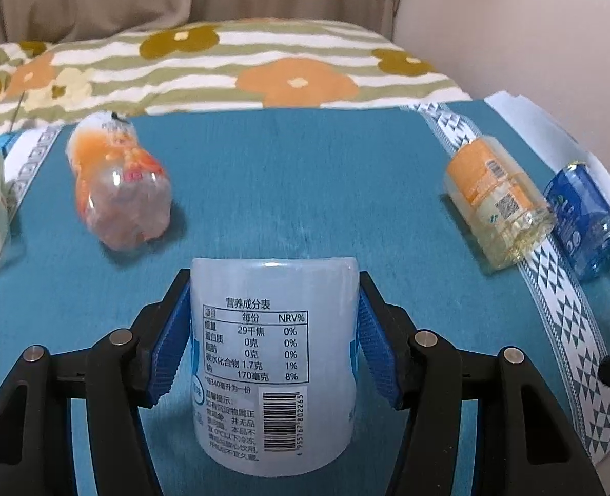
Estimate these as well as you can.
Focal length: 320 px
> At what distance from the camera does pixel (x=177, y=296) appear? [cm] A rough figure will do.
10
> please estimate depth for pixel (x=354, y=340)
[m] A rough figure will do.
0.10
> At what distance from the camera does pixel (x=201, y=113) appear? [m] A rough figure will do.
0.28
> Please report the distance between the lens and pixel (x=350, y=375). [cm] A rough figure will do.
10
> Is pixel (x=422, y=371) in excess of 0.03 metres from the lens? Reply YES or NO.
YES
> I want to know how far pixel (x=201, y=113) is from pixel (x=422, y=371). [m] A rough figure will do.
0.29
